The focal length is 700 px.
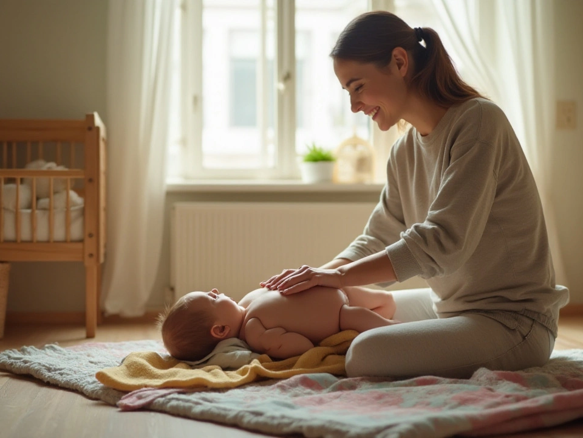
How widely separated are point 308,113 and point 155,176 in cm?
80

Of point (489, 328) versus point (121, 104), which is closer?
point (489, 328)

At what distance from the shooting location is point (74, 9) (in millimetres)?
2961

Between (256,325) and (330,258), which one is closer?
(256,325)

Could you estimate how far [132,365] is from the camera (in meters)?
1.62

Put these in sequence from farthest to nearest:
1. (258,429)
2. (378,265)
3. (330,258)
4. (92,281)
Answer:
(330,258) > (92,281) > (378,265) > (258,429)

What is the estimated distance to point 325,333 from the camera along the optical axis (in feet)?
5.72

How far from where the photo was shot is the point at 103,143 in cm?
279

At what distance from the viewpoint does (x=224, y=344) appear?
1.71m

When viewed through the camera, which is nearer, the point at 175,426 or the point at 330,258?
the point at 175,426

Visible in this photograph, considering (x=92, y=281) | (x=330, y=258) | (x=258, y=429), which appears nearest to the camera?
(x=258, y=429)

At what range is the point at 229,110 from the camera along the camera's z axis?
3234 mm

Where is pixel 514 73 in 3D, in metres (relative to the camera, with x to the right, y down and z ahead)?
(0.98, -0.64, 3.12)

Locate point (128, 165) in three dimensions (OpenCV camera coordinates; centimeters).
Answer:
(-68, -22, 290)

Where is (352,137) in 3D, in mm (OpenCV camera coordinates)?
(275, -369, 3181)

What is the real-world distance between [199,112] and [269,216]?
59cm

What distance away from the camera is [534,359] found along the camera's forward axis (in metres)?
1.61

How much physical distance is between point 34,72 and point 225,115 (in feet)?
2.77

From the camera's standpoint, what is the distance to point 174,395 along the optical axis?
4.71 ft

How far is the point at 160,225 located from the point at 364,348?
1607 millimetres

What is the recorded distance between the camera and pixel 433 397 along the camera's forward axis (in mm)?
1325

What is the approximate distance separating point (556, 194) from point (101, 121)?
205 centimetres

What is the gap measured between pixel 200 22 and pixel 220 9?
0.12 m
